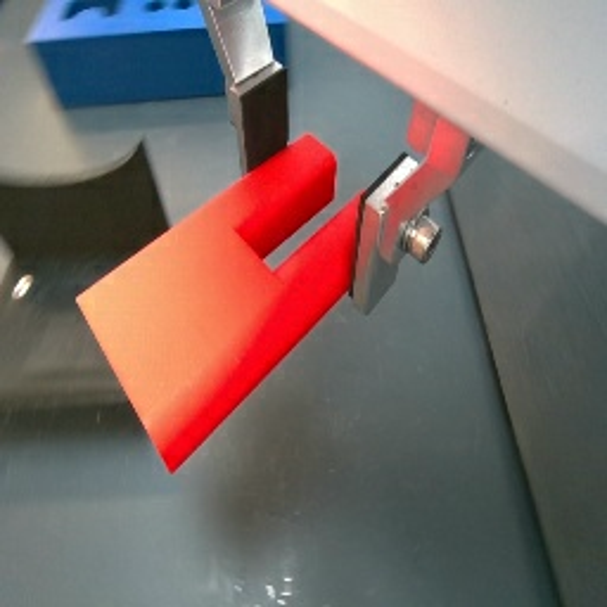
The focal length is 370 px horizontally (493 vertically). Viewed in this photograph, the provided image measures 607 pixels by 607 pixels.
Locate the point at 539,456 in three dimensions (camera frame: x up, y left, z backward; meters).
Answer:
(-0.059, -0.124, -0.187)

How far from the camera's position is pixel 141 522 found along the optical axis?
19.2cm

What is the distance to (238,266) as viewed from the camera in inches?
5.03

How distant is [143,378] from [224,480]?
0.112 metres

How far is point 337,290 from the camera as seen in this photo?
0.138m

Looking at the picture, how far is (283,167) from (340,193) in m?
0.150

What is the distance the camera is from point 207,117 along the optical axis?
1.138 ft

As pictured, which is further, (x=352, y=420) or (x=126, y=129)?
(x=126, y=129)

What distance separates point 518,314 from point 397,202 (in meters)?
0.146

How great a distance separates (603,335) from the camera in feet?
0.588

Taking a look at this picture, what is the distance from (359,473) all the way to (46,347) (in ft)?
0.658

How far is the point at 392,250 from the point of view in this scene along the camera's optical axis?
0.396 feet

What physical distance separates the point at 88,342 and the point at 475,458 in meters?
0.236

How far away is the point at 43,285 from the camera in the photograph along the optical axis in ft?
0.830

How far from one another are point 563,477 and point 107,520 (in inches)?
9.04

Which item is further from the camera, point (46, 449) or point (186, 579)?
point (46, 449)

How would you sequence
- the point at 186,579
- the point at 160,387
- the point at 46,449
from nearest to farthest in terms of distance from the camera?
the point at 160,387
the point at 186,579
the point at 46,449

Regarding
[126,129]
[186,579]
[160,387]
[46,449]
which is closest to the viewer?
[160,387]

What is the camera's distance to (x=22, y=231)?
0.812 ft

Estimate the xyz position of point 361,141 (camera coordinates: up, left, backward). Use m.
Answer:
(0.108, -0.057, -0.326)

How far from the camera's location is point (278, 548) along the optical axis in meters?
0.185

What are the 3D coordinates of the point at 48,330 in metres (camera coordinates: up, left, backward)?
(-0.013, 0.160, -0.237)

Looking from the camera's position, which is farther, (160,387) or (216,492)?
(216,492)
